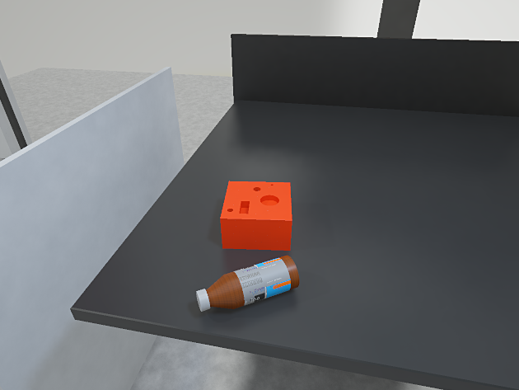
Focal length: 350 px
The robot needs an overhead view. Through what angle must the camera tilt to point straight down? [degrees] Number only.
57
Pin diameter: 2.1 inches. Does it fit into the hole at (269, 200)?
No.
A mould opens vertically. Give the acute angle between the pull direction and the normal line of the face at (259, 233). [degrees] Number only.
90
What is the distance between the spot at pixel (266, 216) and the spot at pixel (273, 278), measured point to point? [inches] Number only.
4.9
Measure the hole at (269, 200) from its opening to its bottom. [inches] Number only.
0.5
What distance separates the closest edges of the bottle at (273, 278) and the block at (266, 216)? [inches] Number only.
2.2
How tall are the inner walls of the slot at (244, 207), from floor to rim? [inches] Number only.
0.6
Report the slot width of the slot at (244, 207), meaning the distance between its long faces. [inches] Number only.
0.6
